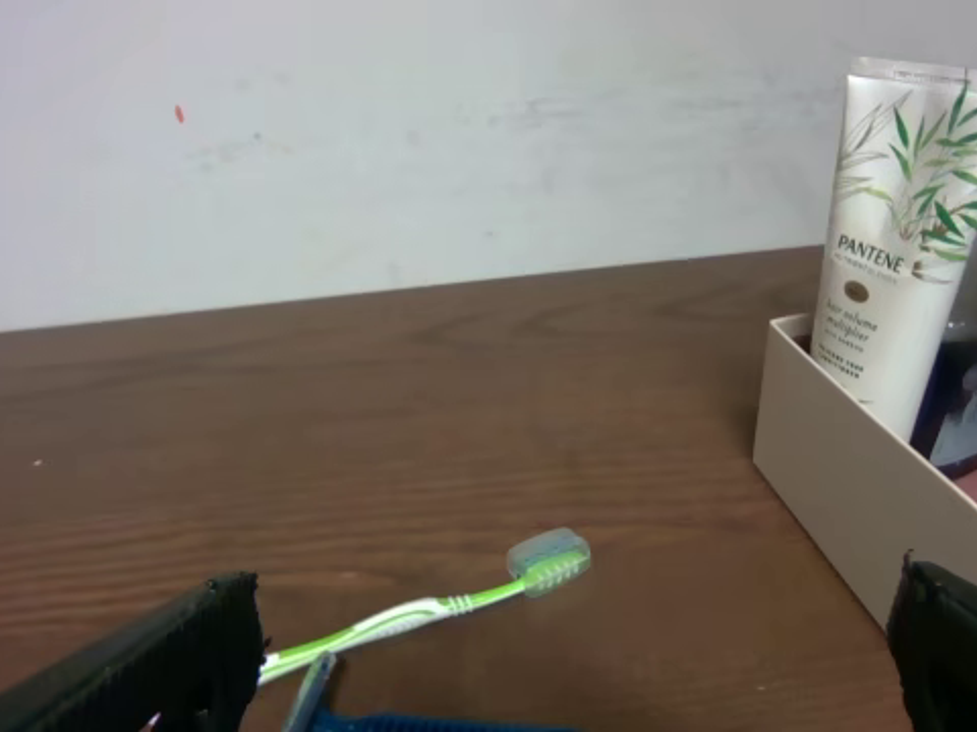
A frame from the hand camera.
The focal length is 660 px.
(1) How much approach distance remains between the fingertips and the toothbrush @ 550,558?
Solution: 17.4 cm
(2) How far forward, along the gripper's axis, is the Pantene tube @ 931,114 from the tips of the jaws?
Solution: 18.5 cm
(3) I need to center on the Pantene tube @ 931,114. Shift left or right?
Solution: right
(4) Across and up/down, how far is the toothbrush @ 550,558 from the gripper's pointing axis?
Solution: left: 0.6 cm, then down: 15.0 cm
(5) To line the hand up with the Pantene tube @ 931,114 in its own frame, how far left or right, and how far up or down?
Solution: right: 13.4 cm, then up: 5.0 cm
